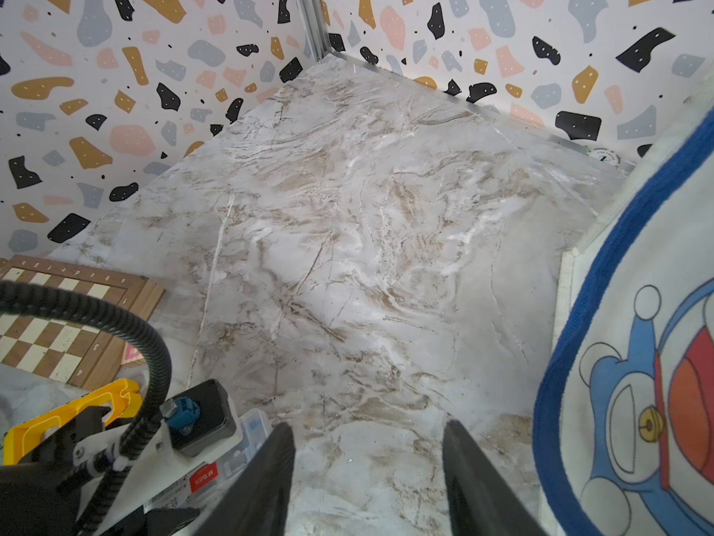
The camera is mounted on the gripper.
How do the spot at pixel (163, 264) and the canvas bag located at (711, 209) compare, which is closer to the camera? the canvas bag located at (711, 209)
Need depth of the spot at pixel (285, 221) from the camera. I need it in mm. 414 mm
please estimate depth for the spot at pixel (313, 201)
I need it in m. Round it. 0.42 m
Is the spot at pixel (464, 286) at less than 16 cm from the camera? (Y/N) N
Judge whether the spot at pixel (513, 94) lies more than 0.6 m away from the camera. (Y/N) N
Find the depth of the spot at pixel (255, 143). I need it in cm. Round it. 51 cm
